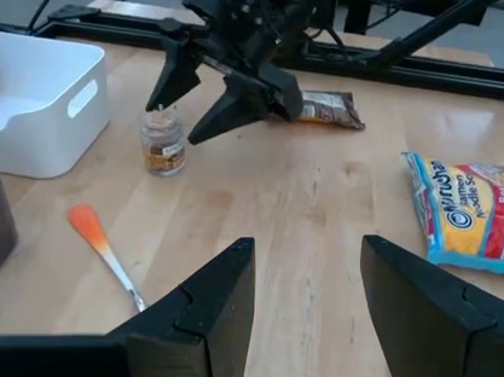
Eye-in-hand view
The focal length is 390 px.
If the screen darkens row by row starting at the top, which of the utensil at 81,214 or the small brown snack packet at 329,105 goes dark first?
the small brown snack packet
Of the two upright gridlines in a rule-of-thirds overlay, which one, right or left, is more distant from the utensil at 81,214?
right
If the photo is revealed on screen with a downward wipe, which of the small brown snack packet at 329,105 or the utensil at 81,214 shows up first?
the small brown snack packet
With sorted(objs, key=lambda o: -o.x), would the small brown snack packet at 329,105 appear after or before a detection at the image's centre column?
before
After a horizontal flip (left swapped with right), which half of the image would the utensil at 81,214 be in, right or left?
right
